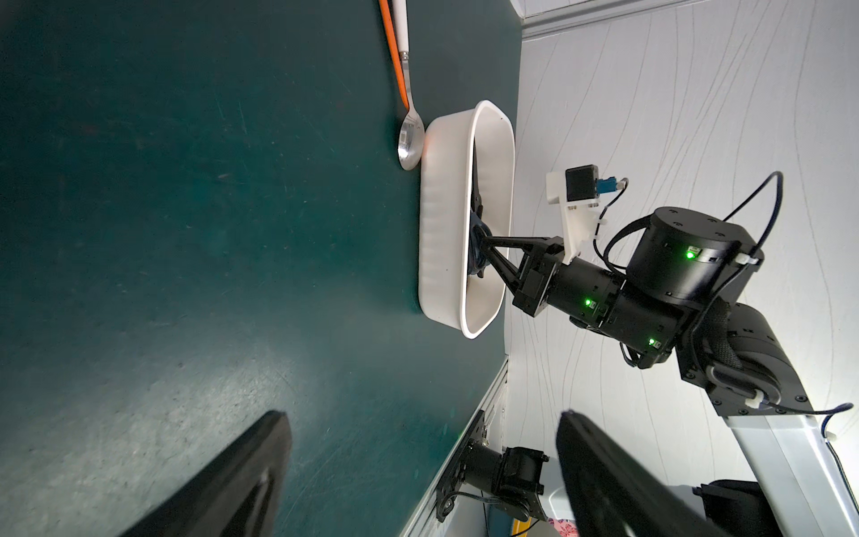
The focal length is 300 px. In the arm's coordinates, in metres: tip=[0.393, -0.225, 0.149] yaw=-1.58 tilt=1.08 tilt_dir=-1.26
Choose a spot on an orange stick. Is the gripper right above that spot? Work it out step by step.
Orange stick: pixel (401, 84)
Spot straight below the gripper: (206, 338)
Offset right in the picture ≈ 0.173 m
Offset up in the picture ≈ 0.164 m
Picture right, in the arm's axes = (cos(yaw), sin(yaw)) = (cos(-1.58), sin(-1.58)) = (-0.009, -1.000)
Picture up, in the arm's axes = (-sin(yaw), cos(yaw)) = (1.000, -0.009)
Move = offset right * picture right + offset up * picture up = 0.173 * (-0.009, -1.000) + 0.164 * (1.000, -0.009) = (0.162, -0.174) m
Target = tip + move = (0.393, -0.225) + (0.162, -0.174) = (0.555, -0.399) m
Length of the move = sqrt(0.162^2 + (-0.174)^2) = 0.238 m
Lined up (within 0.02 m)? 0.238 >= 0.02, so no
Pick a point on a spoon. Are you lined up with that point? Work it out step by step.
Spoon: pixel (410, 146)
Spot straight below the gripper: (206, 338)
Offset right in the picture ≈ 0.185 m
Offset up in the picture ≈ 0.116 m
Picture right, in the arm's axes = (cos(yaw), sin(yaw)) = (cos(-1.58), sin(-1.58)) = (-0.009, -1.000)
Picture up, in the arm's axes = (-sin(yaw), cos(yaw)) = (1.000, -0.009)
Move = offset right * picture right + offset up * picture up = 0.185 * (-0.009, -1.000) + 0.116 * (1.000, -0.009) = (0.114, -0.186) m
Target = tip + move = (0.393, -0.225) + (0.114, -0.186) = (0.507, -0.411) m
Length of the move = sqrt(0.114^2 + (-0.186)^2) = 0.218 m
Lined up (within 0.02 m)? 0.218 >= 0.02, so no
